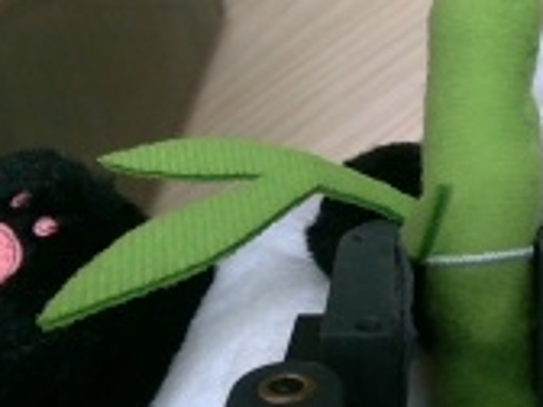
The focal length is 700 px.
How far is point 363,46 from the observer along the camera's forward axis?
0.941 feet

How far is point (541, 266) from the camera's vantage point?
90 mm

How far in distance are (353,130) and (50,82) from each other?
107mm

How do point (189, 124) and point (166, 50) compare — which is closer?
point (166, 50)

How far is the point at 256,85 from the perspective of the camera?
0.29 m

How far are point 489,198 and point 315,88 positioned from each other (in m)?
0.20

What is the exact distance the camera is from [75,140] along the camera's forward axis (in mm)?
228

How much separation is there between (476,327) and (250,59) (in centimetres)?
22.3

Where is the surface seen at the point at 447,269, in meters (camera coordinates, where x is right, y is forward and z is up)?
(0.025, 0.096, -0.009)

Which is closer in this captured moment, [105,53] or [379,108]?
[105,53]

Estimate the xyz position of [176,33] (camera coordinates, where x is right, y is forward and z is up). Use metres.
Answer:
(-0.034, 0.275, 0.062)

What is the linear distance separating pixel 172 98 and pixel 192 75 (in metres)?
0.02

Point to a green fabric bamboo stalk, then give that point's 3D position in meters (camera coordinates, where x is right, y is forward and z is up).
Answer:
(486, 85), at (0.030, 0.097, 0.017)

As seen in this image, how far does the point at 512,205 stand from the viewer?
9.3 centimetres

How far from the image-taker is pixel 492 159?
94 millimetres

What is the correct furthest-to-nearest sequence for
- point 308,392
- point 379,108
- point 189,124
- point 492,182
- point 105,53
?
point 189,124 → point 379,108 → point 105,53 → point 492,182 → point 308,392

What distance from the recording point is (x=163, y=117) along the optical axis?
275 mm

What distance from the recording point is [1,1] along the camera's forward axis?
0.19 m
